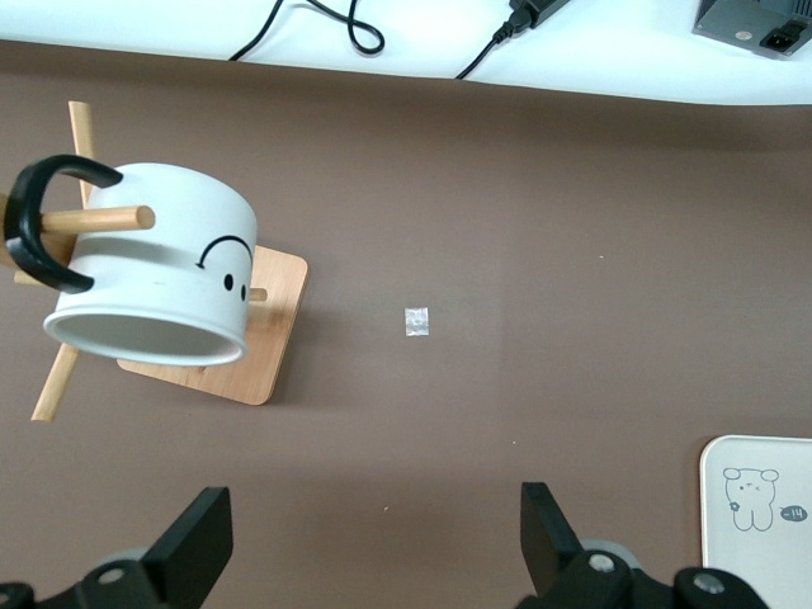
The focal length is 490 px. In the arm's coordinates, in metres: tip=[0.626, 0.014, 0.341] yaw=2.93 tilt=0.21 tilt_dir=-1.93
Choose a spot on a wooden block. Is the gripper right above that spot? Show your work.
Wooden block: at (246, 381)
Spot straight below the gripper: (391, 411)
Gap right in the picture ≈ -0.148 m
Gap up in the picture ≈ 0.035 m
Picture right, in the arm's axes = (cos(yaw), sin(yaw)) = (cos(2.93), sin(2.93)) = (-0.978, 0.210)
Picture up, in the arm's axes = (-sin(yaw), cos(yaw)) = (-0.210, -0.978)
Move = gap right × picture right + gap up × picture up = -0.148 × (-0.978, 0.210) + 0.035 × (-0.210, -0.978) = (0.137, -0.065) m
Target = tip + move = (0.626, 0.014) + (0.137, -0.065) = (0.763, -0.051) m
Length of the move = √(0.137² + (-0.065)²) = 0.152 m
Lined up (within 0.02 m)? 0.152 ≥ 0.02, so no
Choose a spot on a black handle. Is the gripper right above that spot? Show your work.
Black handle: at (23, 218)
Spot straight below the gripper: (391, 411)
Gap right in the picture ≈ -0.146 m
Gap up in the picture ≈ 0.107 m
Picture right, in the arm's axes = (cos(yaw), sin(yaw)) = (cos(2.93), sin(2.93)) = (-0.978, 0.210)
Picture up, in the arm's axes = (-sin(yaw), cos(yaw)) = (-0.210, -0.978)
Move = gap right × picture right + gap up × picture up = -0.146 × (-0.978, 0.210) + 0.107 × (-0.210, -0.978) = (0.120, -0.135) m
Target = tip + move = (0.626, 0.014) + (0.120, -0.135) = (0.746, -0.121) m
Length of the move = √(0.120² + (-0.135)²) = 0.181 m
Lined up (within 0.02 m)? 0.181 ≥ 0.02, so no
